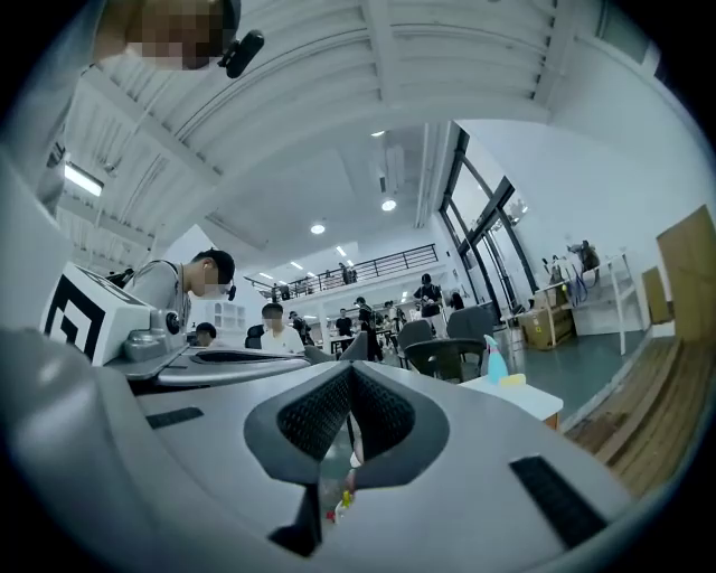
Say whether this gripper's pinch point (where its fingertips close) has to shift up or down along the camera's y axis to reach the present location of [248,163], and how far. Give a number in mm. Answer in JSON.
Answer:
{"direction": "up", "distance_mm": 1135}

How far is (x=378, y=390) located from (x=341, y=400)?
2.7cm

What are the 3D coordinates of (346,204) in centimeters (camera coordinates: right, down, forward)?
(-28.9, -267.1, 550.8)

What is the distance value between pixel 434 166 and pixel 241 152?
4.911 metres

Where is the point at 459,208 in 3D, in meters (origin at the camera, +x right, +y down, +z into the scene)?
(3.180, -2.228, 4.435)

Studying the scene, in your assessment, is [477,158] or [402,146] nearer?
[477,158]

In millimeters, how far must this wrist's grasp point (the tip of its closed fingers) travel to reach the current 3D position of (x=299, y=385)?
42

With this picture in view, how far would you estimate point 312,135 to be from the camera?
1.131 meters

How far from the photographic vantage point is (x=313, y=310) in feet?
21.623

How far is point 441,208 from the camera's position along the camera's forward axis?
216.60 inches

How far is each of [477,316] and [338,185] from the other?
4999mm

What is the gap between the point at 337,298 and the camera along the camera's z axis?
253.15 inches

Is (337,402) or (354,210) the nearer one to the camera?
(337,402)

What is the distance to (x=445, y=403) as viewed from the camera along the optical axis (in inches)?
2.20

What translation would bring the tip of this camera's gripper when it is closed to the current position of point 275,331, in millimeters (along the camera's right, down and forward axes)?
(-815, 468, 1527)

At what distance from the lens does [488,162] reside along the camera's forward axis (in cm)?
250.5

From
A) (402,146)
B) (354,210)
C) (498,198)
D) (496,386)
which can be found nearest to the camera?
(496,386)

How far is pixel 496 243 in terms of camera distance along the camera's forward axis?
3.239m

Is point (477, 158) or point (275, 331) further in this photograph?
point (477, 158)

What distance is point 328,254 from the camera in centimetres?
688.3

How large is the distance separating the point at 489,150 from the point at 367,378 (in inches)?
158.83

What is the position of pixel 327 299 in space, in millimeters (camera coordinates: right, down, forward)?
(-1065, 678, 6476)

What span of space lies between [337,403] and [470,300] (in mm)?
5829

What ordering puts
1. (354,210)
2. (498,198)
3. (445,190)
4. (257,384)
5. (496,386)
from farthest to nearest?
(354,210)
(445,190)
(498,198)
(496,386)
(257,384)

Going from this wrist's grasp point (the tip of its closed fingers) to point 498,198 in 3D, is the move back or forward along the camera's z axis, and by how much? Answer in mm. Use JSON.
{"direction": "forward", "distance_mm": 2485}

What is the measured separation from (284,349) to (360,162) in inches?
192.30

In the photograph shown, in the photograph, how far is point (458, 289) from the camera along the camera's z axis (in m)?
5.116
